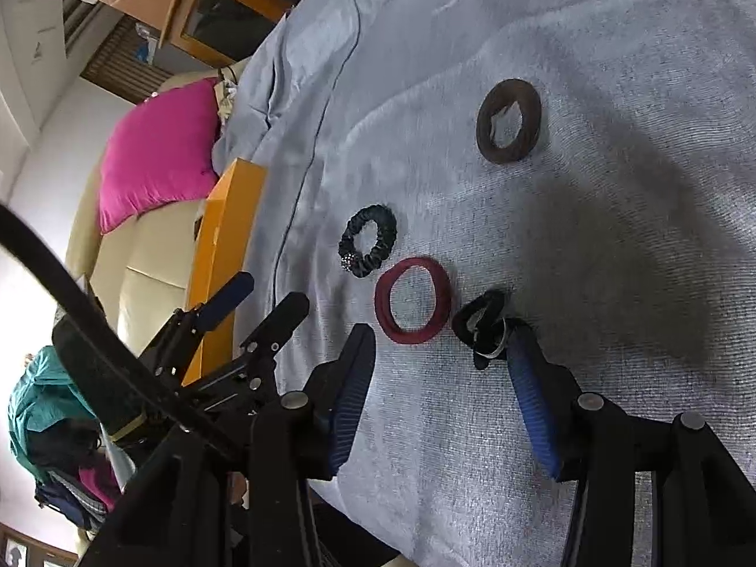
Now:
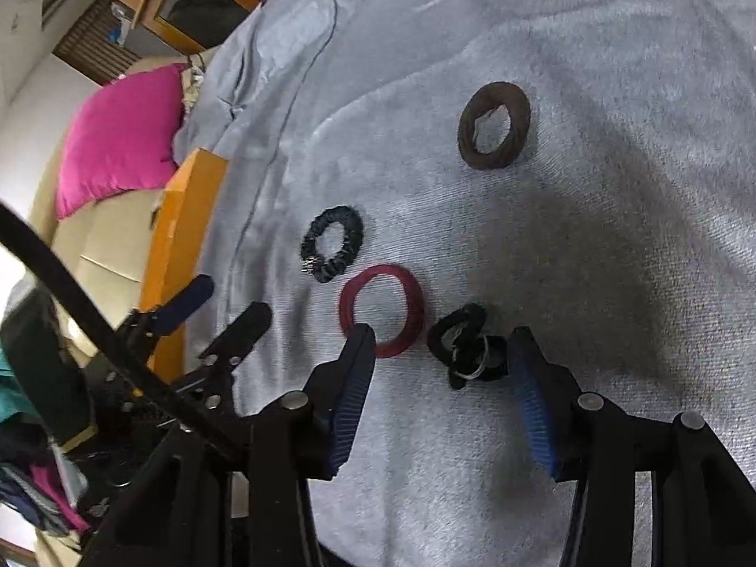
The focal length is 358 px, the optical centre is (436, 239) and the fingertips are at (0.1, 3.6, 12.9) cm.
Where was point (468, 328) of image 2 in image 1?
[488, 312]
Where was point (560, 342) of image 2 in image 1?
[572, 325]
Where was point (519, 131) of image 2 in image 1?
[530, 125]
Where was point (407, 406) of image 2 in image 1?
[437, 388]
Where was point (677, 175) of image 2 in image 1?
[681, 157]
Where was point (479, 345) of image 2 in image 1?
[498, 327]
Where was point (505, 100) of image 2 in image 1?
[517, 96]
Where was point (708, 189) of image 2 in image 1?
[711, 169]
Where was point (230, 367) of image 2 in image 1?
[271, 353]
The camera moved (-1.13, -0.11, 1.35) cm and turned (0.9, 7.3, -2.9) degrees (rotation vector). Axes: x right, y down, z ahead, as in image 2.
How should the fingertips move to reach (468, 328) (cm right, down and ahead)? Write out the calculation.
Match in image 1: (488, 312)
Lens distortion: small
With the camera's turn undone = (488, 312) rotated by (-0.9, -7.3, 2.9) degrees = (438, 319)
Parallax in x = 438 − 468 = -30 px
Pixels from centre = 438 − 436 = 2 px
Depth = (focal length × move right − pixels from centre × move ahead) ÷ parallax = (358 × (-1.13) − 2 × 1.35) ÷ (-30) = (-404.54 − 2.7) ÷ (-30) = -407.24 ÷ (-30) = 13.6 cm
Right of the camera = (x − centre x) × depth ÷ focal length = (468 − 436) × 13.6 ÷ 358 = 1.2 cm
Down from the camera = (y − centre y) × depth ÷ focal length = (328 − 239) × 13.6 ÷ 358 = 3.4 cm
From the fingertips = (right, down, depth) − fingertips = (1.2, 3.4, 13.6) − (0.1, 3.6, 12.9) = (1.1, -0.2, 0.7) cm
Between the fingers? maybe
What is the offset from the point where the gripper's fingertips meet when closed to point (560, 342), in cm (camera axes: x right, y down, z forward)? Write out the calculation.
Match in image 1: (572, 325)
Lens distortion: small
With the camera's turn undone = (572, 325) rotated by (-0.9, -7.3, 2.9) degrees = (518, 333)
Parallax in x = 518 − 560 = -42 px
Pixels from centre = 518 − 436 = 82 px
Depth = (focal length × move right − pixels from centre × move ahead) ÷ parallax = (358 × (-1.13) − 82 × 1.35) ÷ (-42) = (-404.54 − 110.7) ÷ (-42) = -515.24 ÷ (-42) = 12.3 cm
Right of the camera ≈ 4.6 cm
Down from the camera ≈ 3.8 cm
From the fingertips = (right, down, depth) − fingertips = (4.6, 3.8, 12.3) − (0.1, 3.6, 12.9) = (4.5, 0.2, -0.6) cm
Between the fingers? maybe
